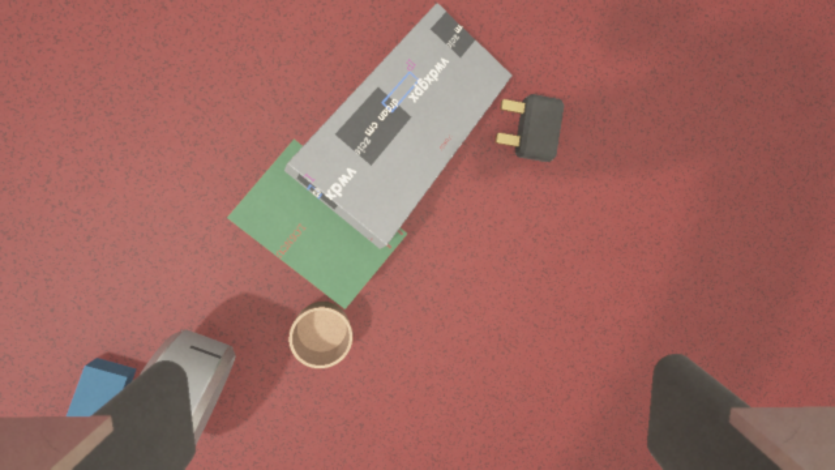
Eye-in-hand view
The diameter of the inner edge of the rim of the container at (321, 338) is 0.03 m.
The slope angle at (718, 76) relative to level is 0°.
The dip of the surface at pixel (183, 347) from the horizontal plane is 73°.
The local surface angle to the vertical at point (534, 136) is 88°.
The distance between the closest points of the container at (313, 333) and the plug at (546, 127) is 0.15 m.
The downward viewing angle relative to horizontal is 79°.
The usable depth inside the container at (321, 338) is 0.02 m.
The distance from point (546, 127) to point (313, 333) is 0.20 m.
